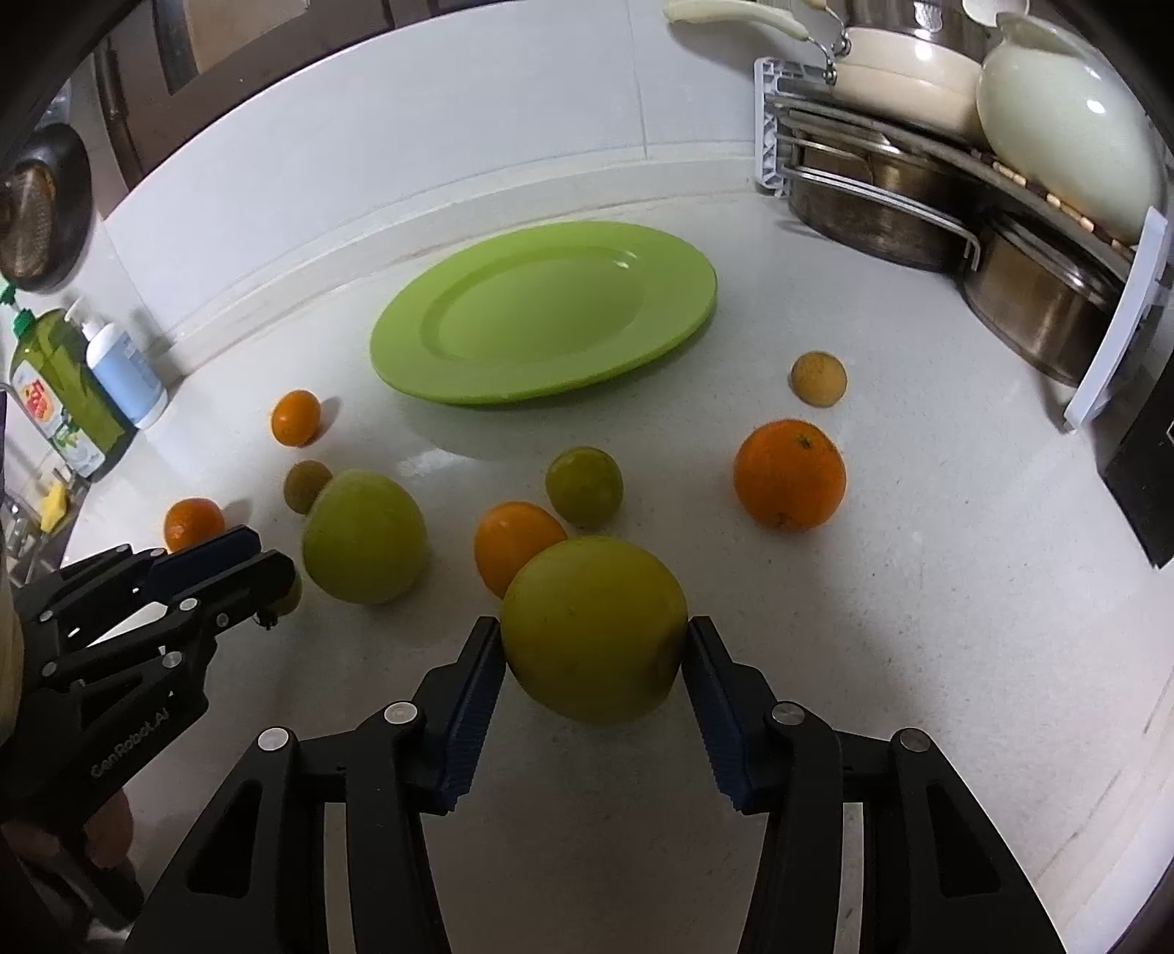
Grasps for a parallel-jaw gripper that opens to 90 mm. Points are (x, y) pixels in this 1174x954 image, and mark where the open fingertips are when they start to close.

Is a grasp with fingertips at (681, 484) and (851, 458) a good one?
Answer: Yes

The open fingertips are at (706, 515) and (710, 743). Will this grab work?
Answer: No

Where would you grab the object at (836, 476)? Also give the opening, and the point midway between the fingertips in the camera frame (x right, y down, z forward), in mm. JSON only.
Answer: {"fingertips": [[707, 467], [858, 526]], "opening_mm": 65, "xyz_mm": [73, -3, 163]}

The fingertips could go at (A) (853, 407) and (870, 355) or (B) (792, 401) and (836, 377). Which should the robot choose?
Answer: B

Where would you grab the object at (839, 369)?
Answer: [[756, 385], [873, 397]]

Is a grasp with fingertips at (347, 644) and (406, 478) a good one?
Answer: Yes

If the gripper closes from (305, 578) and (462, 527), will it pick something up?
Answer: No

